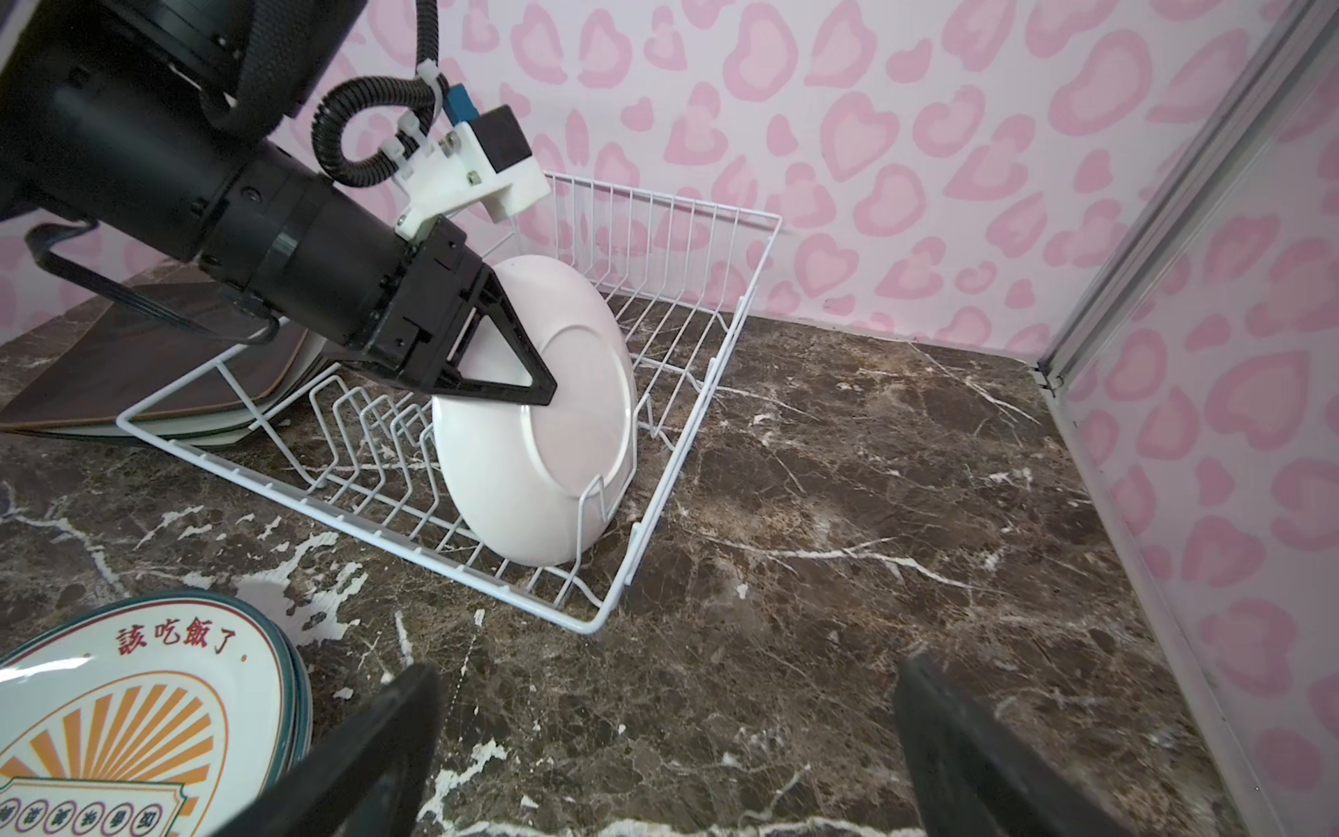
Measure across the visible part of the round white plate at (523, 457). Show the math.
Physical size ≈ 18.1 cm
Edges: (483, 541), (599, 294)
Size in the image = √((599 − 483)² + (541 − 294)²) = 273 px
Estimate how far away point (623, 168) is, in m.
0.546
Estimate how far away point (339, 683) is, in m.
0.301
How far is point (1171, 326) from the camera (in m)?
0.451
